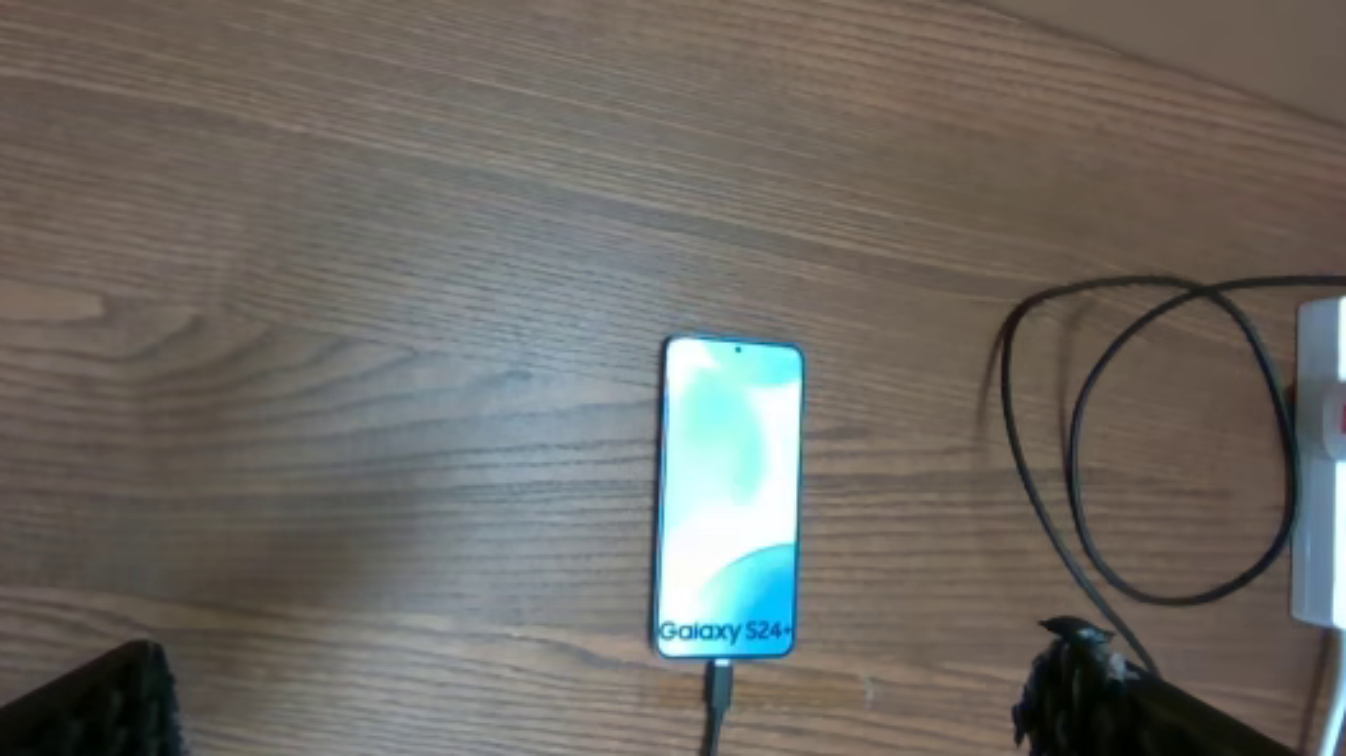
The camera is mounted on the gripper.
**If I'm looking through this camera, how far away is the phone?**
About 415 mm from the camera.

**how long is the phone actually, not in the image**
156 mm end to end.

